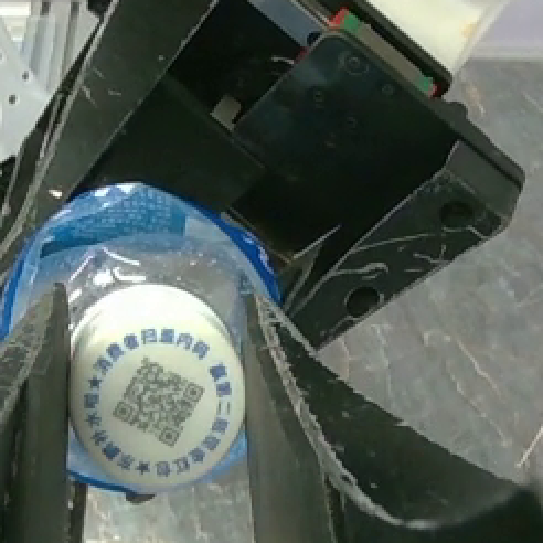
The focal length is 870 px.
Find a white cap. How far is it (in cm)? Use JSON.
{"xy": [155, 376], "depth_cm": 12.7}
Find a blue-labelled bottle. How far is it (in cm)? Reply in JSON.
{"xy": [179, 316], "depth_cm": 13.7}
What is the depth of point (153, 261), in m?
0.17
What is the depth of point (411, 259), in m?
0.21
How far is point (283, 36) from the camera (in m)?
0.22
